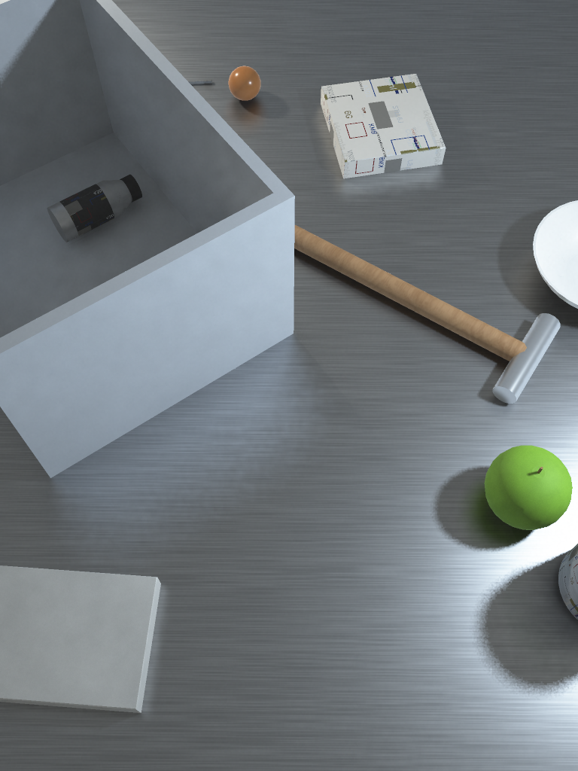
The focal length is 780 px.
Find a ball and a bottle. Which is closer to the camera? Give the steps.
Ball: pixel (244, 83), depth ≈ 101.4 cm
Bottle: pixel (93, 206), depth ≈ 90.4 cm
Compare the depths: 90.4 < 101.4
Closer to the camera: bottle
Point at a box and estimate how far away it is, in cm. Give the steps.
Location: (381, 126)
Endpoints: (329, 132), (433, 117)
Apparent size = √((433 - 329)² + (132 - 117)²) = 105 px
Real size ≈ 13.3 cm
Depth = focal length × real size / apparent size = 780 × 13.3 / 105 = 98.8 cm
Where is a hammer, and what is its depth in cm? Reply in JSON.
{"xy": [443, 314], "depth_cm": 85.4}
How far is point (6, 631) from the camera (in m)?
0.689
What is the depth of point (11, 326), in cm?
87.0
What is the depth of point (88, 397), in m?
0.718
